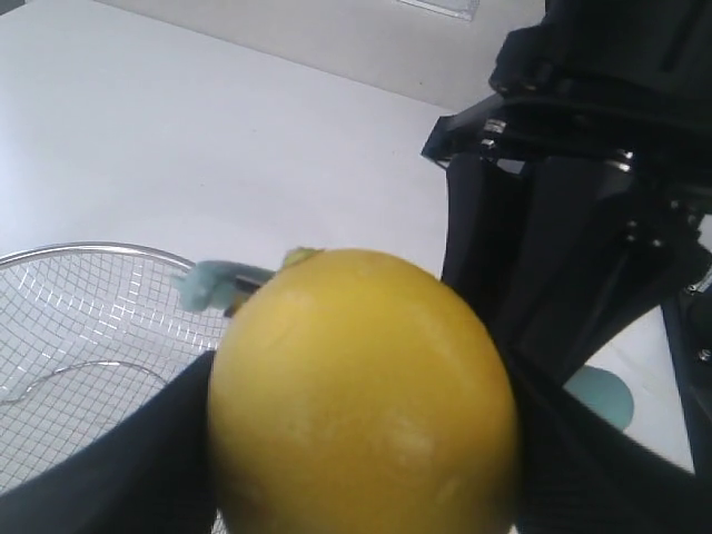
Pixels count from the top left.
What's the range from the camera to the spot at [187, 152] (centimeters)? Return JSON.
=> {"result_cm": 48.7}
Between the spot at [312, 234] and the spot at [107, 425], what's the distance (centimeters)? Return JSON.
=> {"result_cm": 20.4}
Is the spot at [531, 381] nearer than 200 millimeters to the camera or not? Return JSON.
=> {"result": true}
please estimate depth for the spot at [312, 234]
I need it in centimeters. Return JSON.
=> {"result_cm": 44.5}
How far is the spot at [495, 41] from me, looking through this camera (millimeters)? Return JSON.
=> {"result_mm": 792}
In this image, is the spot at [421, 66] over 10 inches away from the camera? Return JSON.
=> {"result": true}
